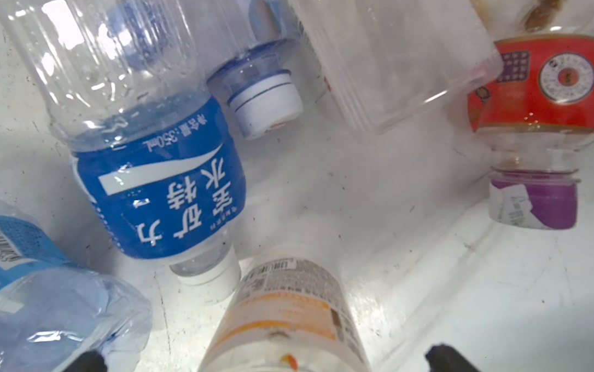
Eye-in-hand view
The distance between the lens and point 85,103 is 11.7 centimeters.
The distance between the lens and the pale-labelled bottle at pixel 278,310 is 11.8 centimeters.
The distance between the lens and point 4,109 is 20.0 centimeters.
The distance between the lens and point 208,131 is 13.9 centimeters.
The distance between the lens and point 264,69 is 15.8 centimeters.
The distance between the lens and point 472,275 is 20.6 centimeters.
